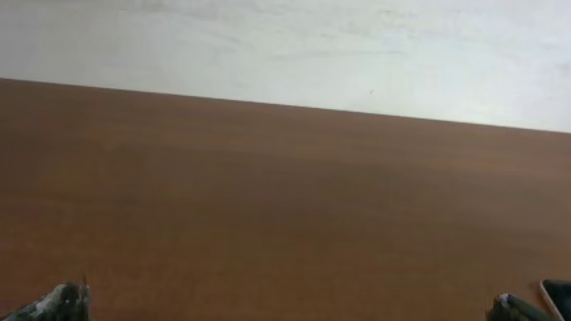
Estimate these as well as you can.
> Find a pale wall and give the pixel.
(295, 5)
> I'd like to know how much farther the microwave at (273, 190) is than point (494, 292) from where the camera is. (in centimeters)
I'd need a view that shows the microwave, and this one doesn't.
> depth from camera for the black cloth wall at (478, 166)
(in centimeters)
The camera can't see the black cloth wall from here.
